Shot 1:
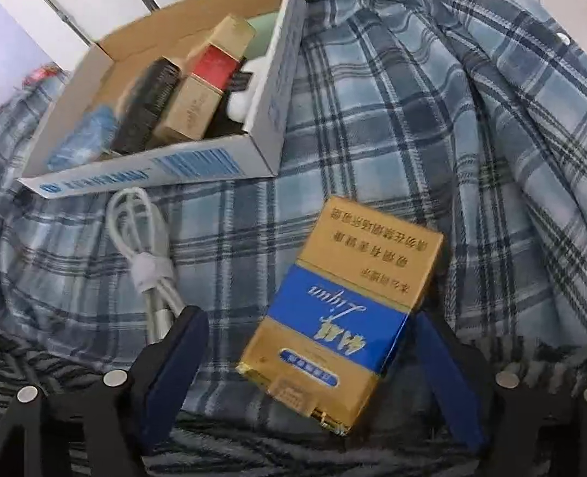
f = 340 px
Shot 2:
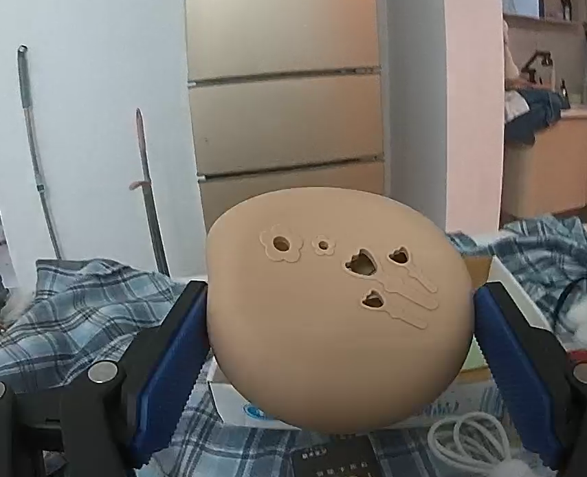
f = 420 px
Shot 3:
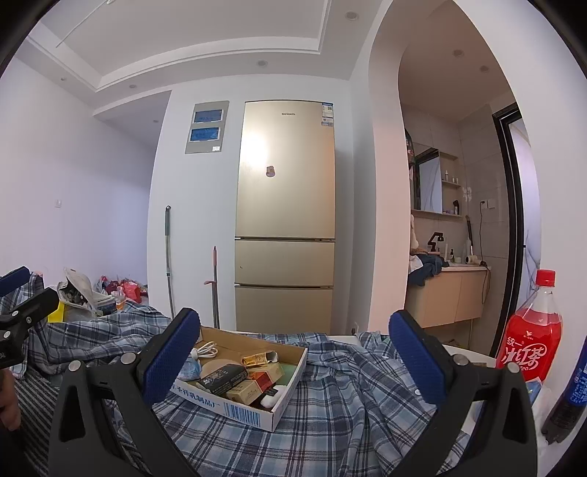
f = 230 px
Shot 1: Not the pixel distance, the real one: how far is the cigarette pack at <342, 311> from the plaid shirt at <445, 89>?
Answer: 14 cm
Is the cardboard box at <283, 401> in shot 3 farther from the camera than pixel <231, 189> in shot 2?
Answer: No
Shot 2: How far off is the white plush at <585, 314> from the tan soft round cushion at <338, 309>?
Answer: 13 cm
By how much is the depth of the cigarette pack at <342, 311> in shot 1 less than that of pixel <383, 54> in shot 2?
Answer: 149 cm
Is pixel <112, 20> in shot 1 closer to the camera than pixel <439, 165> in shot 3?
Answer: Yes
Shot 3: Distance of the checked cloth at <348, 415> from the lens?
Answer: 24 cm
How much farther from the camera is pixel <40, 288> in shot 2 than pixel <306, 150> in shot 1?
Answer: 22 cm
